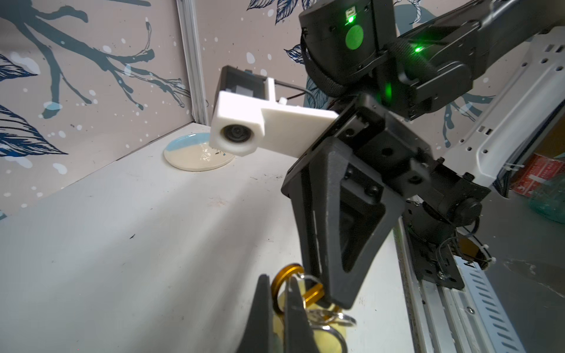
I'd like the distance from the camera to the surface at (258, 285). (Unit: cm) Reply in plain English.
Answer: The surface at (258, 285) is at a depth of 8.8cm.
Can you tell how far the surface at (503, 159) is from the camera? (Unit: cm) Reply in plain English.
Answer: From where the picture was taken, the surface at (503, 159) is about 28.5cm away.
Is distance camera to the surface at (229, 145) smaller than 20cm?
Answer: Yes
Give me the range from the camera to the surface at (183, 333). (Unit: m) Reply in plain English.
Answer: Along the camera's viewing axis, the surface at (183, 333) is 0.248m out.
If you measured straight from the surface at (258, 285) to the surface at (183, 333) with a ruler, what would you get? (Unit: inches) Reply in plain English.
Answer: Taking depth into account, the surface at (258, 285) and the surface at (183, 333) are 9.5in apart.
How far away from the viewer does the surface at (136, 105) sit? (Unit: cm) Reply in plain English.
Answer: The depth of the surface at (136, 105) is 59.9cm.
